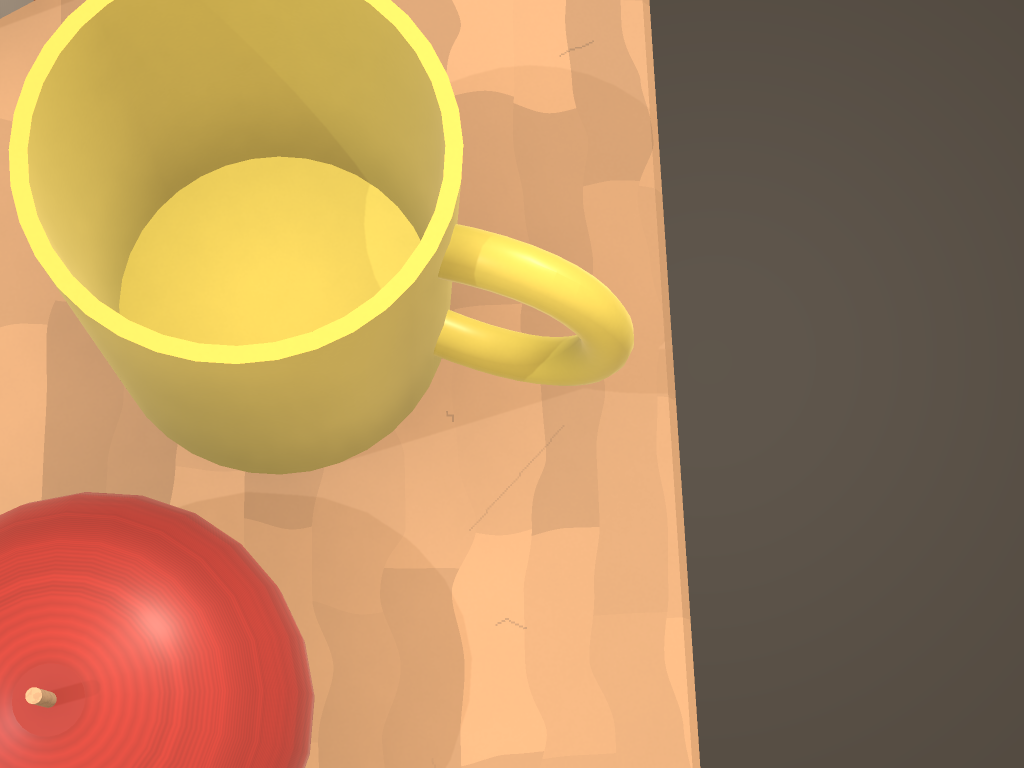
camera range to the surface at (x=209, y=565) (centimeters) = 26.8
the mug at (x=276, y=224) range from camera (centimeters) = 34.2
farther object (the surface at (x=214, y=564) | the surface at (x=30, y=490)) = surface at (x=30, y=490)
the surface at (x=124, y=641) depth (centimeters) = 25.1
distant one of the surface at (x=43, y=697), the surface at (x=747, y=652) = surface at (x=747, y=652)
